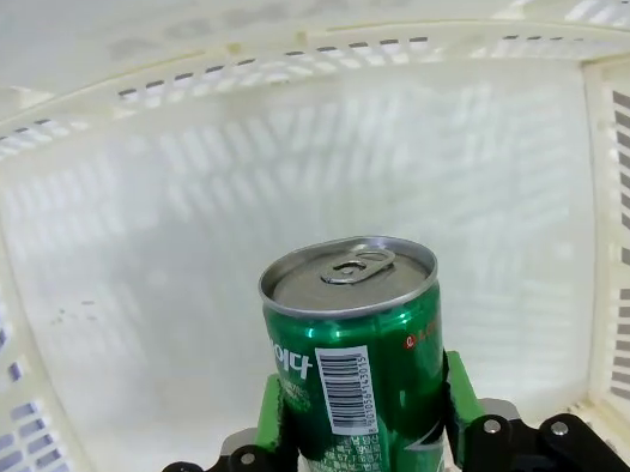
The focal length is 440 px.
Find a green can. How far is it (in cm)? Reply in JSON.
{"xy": [352, 303], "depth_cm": 10.9}
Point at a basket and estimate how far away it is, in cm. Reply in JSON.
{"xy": [169, 133], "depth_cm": 20.1}
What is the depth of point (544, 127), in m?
0.22
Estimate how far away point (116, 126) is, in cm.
19.6
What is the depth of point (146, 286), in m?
0.22
